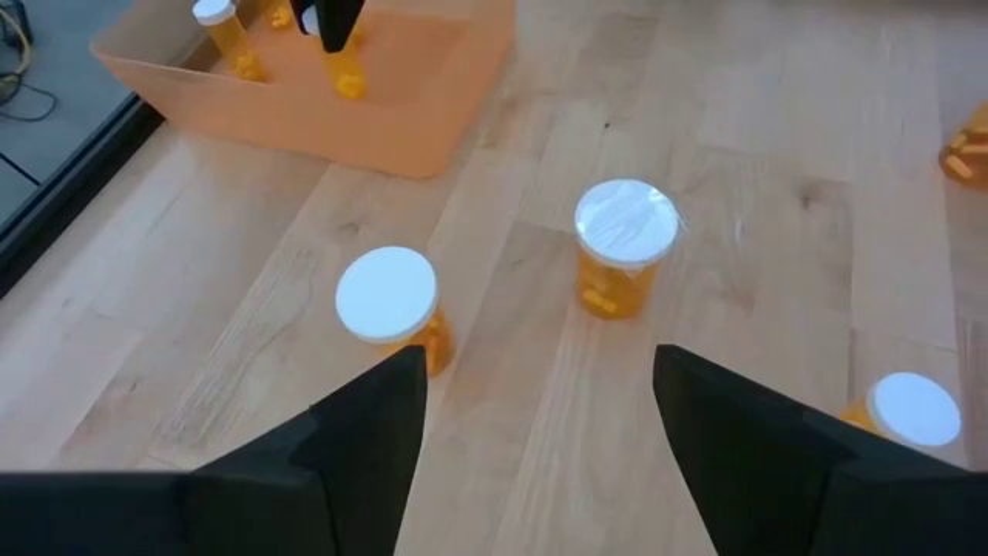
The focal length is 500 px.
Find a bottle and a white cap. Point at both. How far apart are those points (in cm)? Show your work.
Bottle: pixel (625, 218), depth: about 22.0 cm
White cap: pixel (386, 288), depth: about 21.6 cm
Difference across the image: about 10.9 cm
Depth difference = 22.0 - 21.6 = 0.4 cm
Total distance = sqrt(difference across the image^2 + depth difference^2) = sqrt(10.9^2 + 0.4^2) = 10.9 cm
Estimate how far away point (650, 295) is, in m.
0.270
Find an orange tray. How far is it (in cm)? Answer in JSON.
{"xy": [437, 45], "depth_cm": 39.7}
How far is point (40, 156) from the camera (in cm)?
165.9
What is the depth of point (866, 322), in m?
0.253
